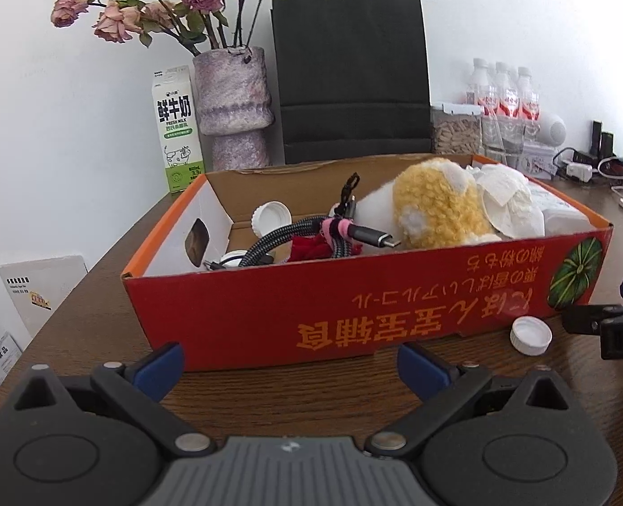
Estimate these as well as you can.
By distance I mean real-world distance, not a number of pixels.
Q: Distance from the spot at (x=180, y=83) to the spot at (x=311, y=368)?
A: The spot at (x=311, y=368) and the spot at (x=180, y=83) are 0.536 m apart.
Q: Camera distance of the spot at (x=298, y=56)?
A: From where the picture was taken, the spot at (x=298, y=56) is about 0.482 m away.
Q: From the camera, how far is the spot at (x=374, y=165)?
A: The camera sees the spot at (x=374, y=165) at a depth of 0.367 m.
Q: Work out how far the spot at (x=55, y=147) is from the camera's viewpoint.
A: In this image, the depth of the spot at (x=55, y=147) is roughly 0.610 m.
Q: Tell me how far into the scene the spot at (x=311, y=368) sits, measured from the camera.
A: Along the camera's viewing axis, the spot at (x=311, y=368) is 0.190 m out.
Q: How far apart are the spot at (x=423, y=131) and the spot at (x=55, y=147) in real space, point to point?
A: The spot at (x=423, y=131) and the spot at (x=55, y=147) sit about 0.819 m from each other.
